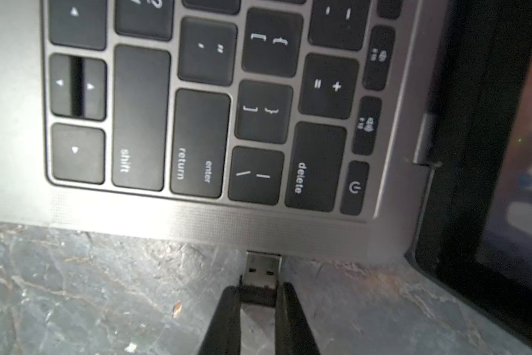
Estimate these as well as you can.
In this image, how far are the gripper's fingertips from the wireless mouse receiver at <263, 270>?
12 millimeters in a straight line.
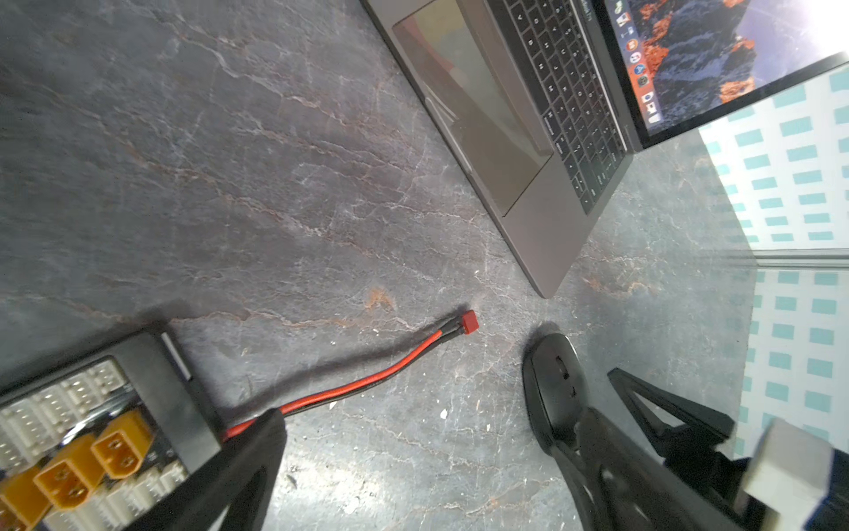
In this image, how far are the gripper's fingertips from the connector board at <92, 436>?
119 millimeters in a straight line.
